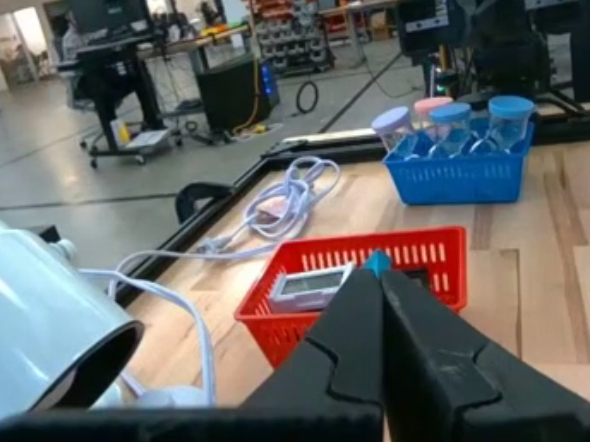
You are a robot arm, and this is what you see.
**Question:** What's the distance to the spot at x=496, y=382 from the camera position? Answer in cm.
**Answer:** Roughly 6.4 cm from the viewpoint.

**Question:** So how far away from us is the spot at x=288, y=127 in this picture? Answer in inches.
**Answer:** The depth is 167.7 in.

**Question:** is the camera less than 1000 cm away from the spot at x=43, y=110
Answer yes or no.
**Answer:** Yes

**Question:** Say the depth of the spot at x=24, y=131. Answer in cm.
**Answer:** About 554.4 cm.

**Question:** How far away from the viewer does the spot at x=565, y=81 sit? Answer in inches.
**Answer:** Close to 38.4 in.

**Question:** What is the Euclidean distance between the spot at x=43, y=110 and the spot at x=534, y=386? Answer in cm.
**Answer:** Straight line: 634.9 cm.

